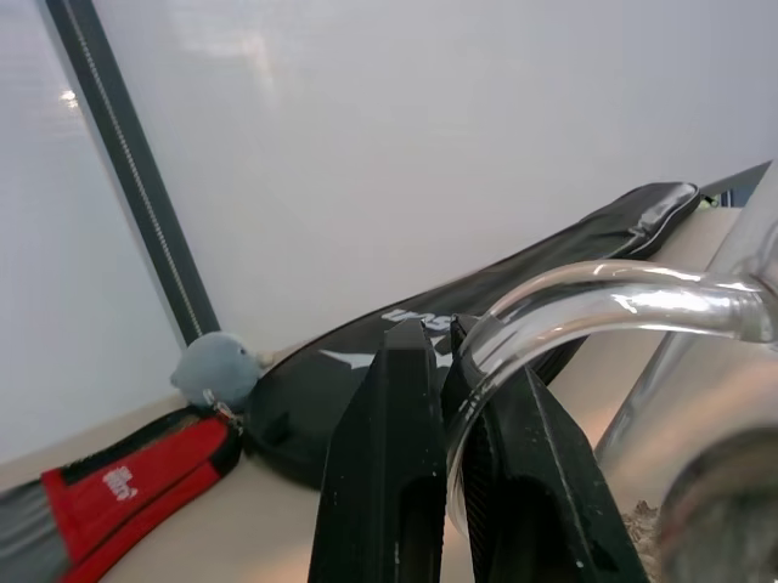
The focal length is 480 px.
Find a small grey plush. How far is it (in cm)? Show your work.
Position in the image: (215, 367)
Endpoints: (197, 405), (238, 339)
Apparent size = √((238 - 197)² + (405 - 339)²) = 78 px
Physical size ≈ 6.4 cm
Depth = focal length · physical size / apparent size = 480 · 6.4 / 78 = 39.4 cm
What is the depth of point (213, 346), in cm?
41.5
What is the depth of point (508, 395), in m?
0.07
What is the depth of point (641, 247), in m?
0.49
